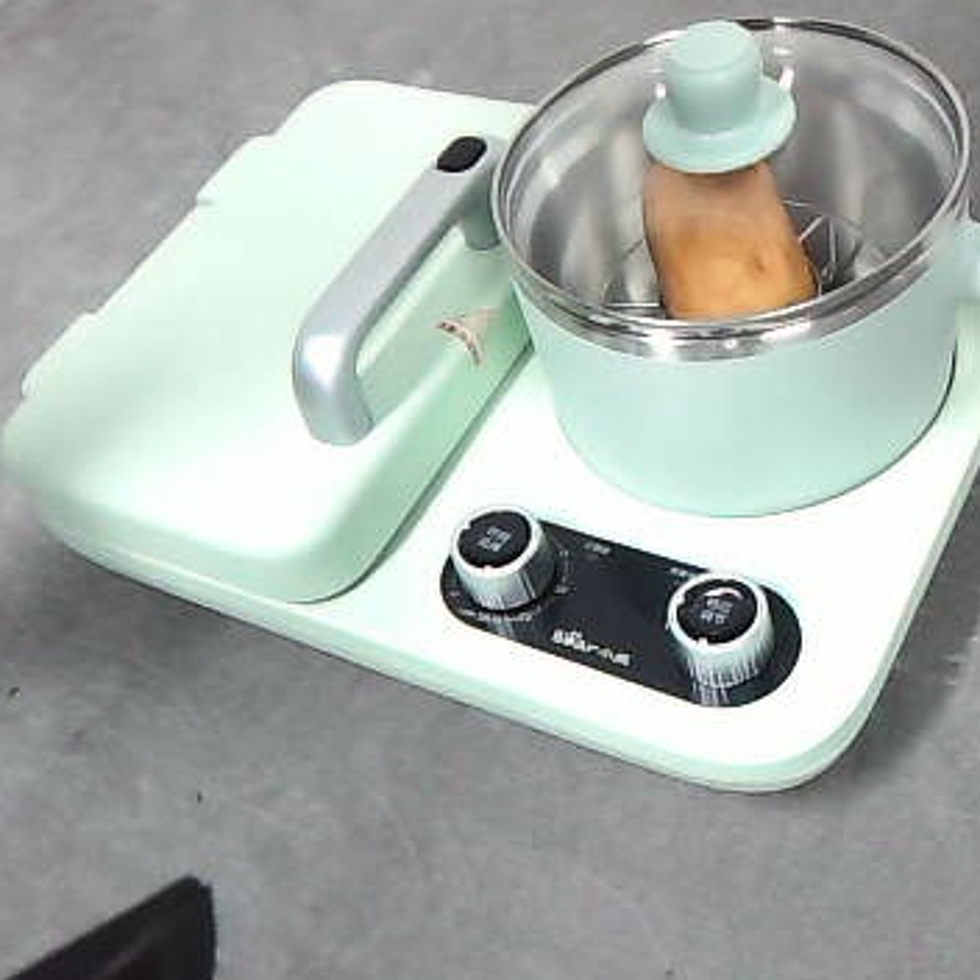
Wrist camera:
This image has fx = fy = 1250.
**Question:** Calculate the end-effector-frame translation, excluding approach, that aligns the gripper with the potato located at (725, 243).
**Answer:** 3.4 cm right, 3.7 cm up

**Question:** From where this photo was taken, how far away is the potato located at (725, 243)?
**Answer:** 40.9 cm

